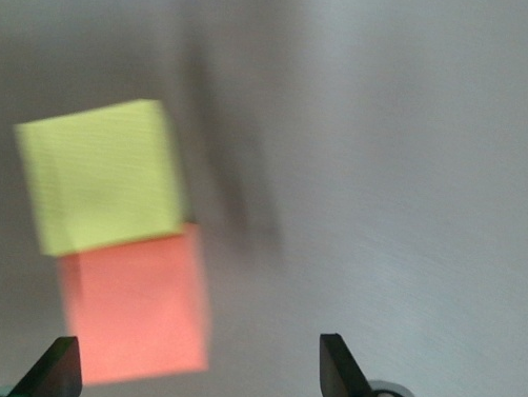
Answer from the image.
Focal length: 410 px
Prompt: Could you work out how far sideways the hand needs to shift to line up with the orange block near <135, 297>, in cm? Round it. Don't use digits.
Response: Three centimetres left

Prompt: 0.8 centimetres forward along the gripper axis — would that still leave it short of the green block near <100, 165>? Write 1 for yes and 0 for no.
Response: 1

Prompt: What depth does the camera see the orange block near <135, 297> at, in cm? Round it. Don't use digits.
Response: Eighteen centimetres

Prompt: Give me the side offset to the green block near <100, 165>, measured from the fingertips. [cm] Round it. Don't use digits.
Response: Four centimetres left

